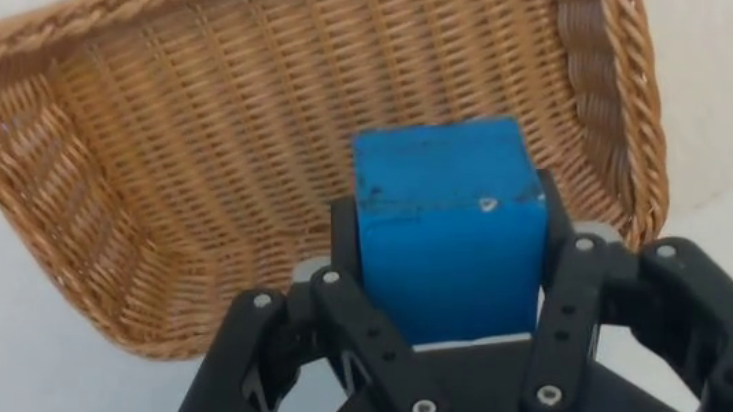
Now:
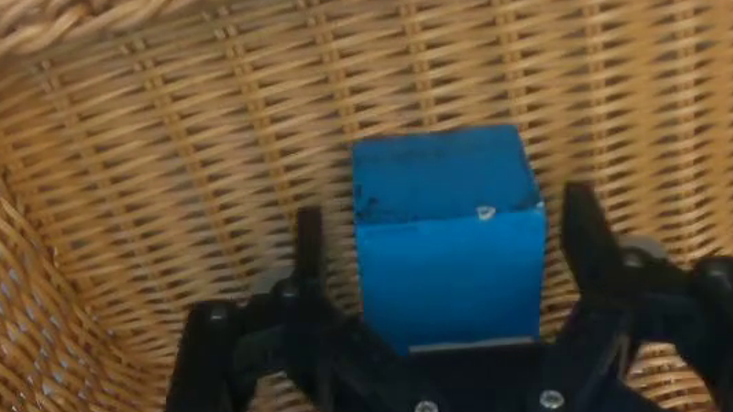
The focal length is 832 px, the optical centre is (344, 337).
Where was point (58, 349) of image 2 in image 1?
[110, 237]
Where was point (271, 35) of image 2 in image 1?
[229, 20]
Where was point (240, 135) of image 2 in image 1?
[216, 86]
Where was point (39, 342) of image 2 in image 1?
[97, 230]
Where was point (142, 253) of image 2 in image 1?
[161, 170]
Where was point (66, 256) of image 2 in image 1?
[113, 173]
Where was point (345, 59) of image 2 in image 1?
[277, 34]
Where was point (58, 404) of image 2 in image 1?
[110, 273]
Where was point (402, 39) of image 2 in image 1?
[311, 19]
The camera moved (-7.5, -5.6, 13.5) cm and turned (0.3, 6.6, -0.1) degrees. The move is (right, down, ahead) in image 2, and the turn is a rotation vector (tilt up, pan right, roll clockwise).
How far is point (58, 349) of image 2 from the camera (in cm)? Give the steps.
Match in image 1: (110, 237)
Lens distortion: small
With the camera's turn undone = (110, 237) rotated by (-0.3, -6.6, 0.1) degrees = (3, 237)
Parallax in y = 237 - 349 = -112 px
Pixels from centre = 237 - 337 = -100 px
Depth = (focal length * move down - pixels from centre * move ahead) / parallax = (832 * (-5.6) - (-100) * 13.5) / (-112) = (-4659.2 - (-1350)) / (-112) = -3309.2 / (-112) = 29.5 cm
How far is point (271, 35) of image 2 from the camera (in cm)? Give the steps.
Match in image 1: (229, 20)
Lens distortion: small
With the camera's turn undone = (229, 20) rotated by (-0.3, -6.6, 0.1) degrees = (130, 17)
Parallax in x = 130 - 271 = -141 px
Pixels from centre = 130 - 344 = -214 px
Depth = (focal length * move right - pixels from centre * move ahead) / parallax = (832 * (-7.5) - (-214) * 13.5) / (-141) = (-6240 - (-2889)) / (-141) = -3351 / (-141) = 23.8 cm
